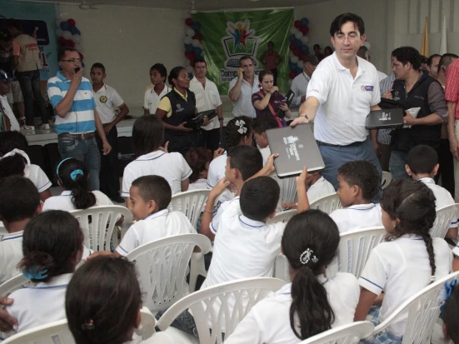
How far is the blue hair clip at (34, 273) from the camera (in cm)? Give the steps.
Edges: (22, 273), (47, 273)
Real size ≈ 7.8 cm
Size in the image = 47 - 22 = 25 px
Focal length ≈ 520 px
Depth = focal length × real size / size in the image = 520 × 7.8 / 25 = 162.2 cm
